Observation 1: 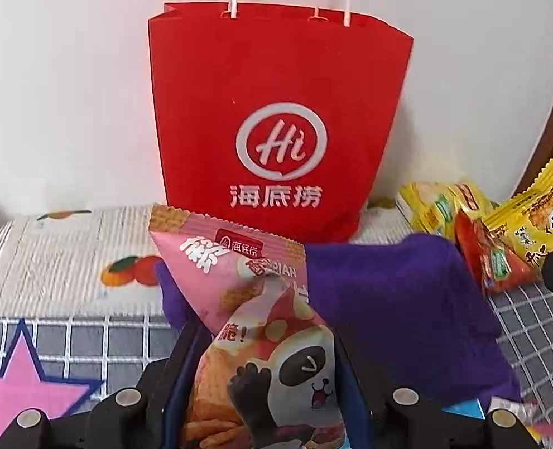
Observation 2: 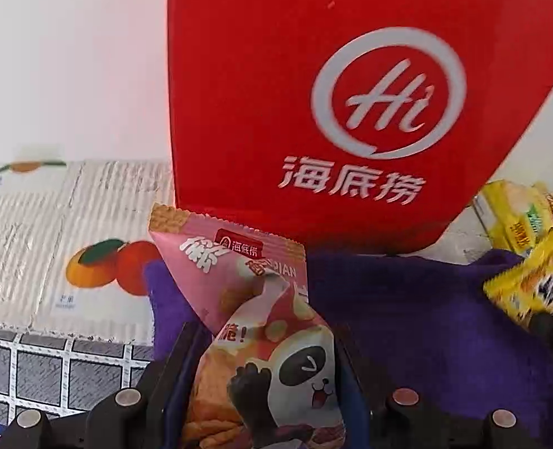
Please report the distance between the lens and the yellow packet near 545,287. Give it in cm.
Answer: 14.7 cm
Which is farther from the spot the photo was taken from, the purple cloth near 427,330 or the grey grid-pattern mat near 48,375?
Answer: the purple cloth
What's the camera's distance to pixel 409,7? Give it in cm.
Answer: 12.1 cm
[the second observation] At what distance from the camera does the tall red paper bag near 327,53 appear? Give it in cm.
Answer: 14.2 cm
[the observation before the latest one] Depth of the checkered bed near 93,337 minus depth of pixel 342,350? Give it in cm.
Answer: 20.3 cm
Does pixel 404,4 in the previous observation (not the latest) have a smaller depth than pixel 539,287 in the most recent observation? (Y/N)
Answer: N
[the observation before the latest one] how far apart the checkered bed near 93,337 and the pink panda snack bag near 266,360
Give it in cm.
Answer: 28.9 cm
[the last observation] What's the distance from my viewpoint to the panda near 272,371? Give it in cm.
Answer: 8.4 cm
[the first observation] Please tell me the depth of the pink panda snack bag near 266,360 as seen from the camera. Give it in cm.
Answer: 8.6 cm
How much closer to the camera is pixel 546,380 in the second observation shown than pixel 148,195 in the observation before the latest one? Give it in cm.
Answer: 23.7 cm
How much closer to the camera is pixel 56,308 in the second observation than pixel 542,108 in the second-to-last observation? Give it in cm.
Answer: 27.8 cm
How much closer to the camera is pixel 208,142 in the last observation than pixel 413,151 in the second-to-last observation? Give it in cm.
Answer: 31.9 cm
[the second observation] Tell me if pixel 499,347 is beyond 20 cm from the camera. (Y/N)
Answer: Y
